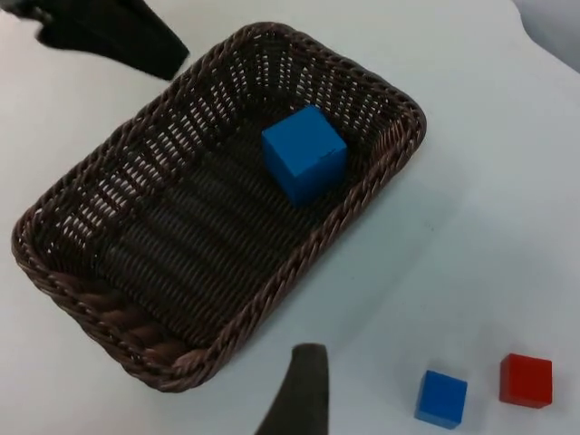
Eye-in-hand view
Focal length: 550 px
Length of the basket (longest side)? 29.5cm.
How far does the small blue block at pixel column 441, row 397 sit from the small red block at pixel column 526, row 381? It comes to 6.0cm.
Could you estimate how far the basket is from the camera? Depth: 41.2cm.
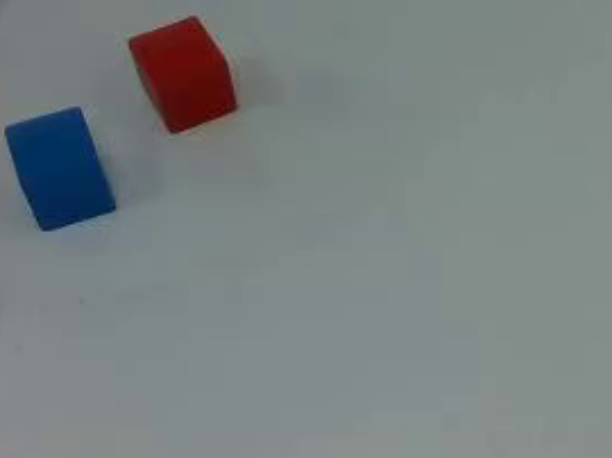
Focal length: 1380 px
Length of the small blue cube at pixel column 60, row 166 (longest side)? 4.2cm.
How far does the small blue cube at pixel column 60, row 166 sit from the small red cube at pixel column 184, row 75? It comes to 6.1cm.
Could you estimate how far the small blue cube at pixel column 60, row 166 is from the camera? Depth: 49.5cm.
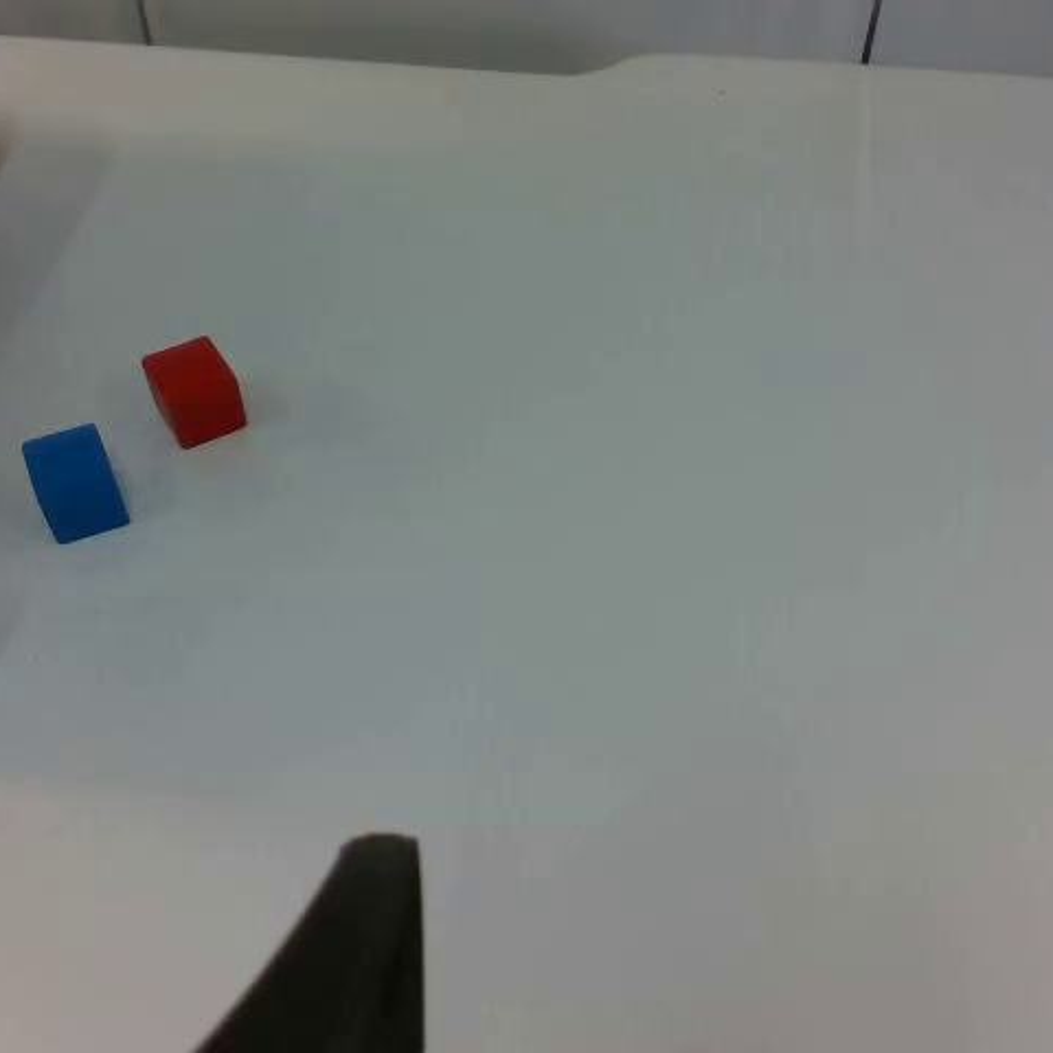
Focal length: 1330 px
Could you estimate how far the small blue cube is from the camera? Depth: 49.5cm.
